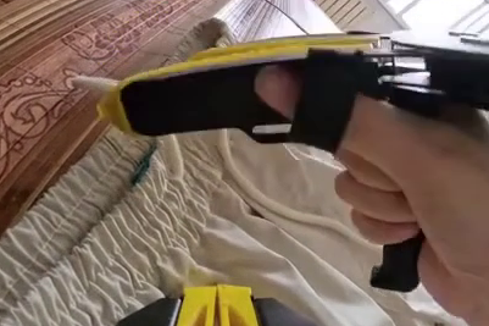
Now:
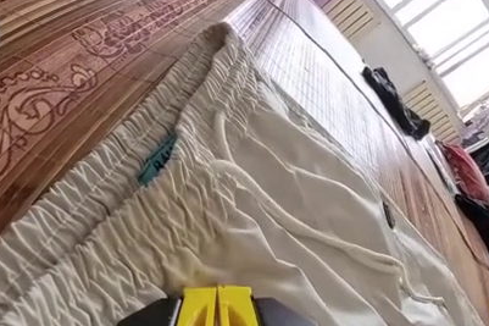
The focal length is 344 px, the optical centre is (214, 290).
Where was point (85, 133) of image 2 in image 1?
[80, 136]
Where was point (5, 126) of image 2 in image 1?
[2, 132]
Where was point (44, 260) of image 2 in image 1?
[40, 265]
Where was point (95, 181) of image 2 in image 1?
[90, 184]
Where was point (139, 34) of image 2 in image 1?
[130, 36]
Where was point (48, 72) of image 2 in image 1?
[41, 77]
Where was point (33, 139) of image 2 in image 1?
[29, 143]
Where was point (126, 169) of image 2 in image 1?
[120, 171]
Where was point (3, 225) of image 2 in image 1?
[1, 229]
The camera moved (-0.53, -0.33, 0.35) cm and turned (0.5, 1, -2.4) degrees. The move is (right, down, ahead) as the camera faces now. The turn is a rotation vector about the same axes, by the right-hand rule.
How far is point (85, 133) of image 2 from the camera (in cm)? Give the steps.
In image 1: (80, 136)
Lens distortion: too large to triangulate
Estimated depth ≈ 25.2 cm
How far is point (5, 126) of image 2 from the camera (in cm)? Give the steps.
In image 1: (2, 132)
Lens distortion: too large to triangulate
Estimated depth ≈ 20.9 cm
